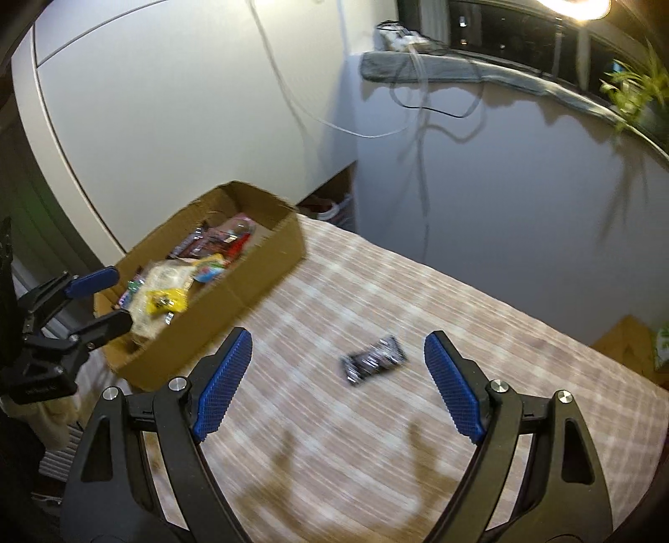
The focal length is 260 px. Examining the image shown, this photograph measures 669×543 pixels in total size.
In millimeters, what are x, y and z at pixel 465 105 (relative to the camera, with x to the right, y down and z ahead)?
(276, -339, 424)

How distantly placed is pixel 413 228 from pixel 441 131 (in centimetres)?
32.1

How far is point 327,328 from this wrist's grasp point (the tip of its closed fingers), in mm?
114

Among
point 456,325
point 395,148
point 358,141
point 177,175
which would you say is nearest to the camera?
point 456,325

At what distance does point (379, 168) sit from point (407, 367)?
0.61m

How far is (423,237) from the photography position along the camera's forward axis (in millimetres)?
754

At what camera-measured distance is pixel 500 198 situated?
0.51m

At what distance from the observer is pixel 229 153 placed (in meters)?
0.41

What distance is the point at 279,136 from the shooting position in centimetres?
47.7

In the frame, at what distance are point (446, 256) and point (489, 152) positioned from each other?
0.36 m

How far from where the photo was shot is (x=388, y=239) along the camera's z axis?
0.86m

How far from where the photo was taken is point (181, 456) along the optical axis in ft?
0.14

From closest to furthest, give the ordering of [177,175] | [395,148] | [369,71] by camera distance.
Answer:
[177,175], [369,71], [395,148]

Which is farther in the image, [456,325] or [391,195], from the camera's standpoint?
[391,195]

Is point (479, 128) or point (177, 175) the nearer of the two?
point (177, 175)

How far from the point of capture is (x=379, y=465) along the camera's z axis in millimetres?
152

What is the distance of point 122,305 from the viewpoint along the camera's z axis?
9.84 inches

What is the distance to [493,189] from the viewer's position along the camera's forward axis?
0.51 m

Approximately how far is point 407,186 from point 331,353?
1.891ft

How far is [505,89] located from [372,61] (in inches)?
12.12

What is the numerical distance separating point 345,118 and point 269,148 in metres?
0.26

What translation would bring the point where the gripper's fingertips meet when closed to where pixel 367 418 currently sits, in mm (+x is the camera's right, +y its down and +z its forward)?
(24, 88, 51)

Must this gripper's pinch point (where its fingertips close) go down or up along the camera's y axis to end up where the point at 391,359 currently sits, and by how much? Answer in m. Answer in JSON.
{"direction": "down", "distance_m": 0.044}

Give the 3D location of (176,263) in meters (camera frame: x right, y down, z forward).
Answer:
(-0.189, -0.001, 0.263)

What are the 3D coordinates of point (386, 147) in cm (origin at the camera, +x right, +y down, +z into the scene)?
(13.7, -31.5, 63.3)

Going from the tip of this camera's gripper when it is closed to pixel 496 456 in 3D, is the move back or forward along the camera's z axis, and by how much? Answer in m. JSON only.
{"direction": "back", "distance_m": 0.088}

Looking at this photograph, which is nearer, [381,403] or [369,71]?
[381,403]
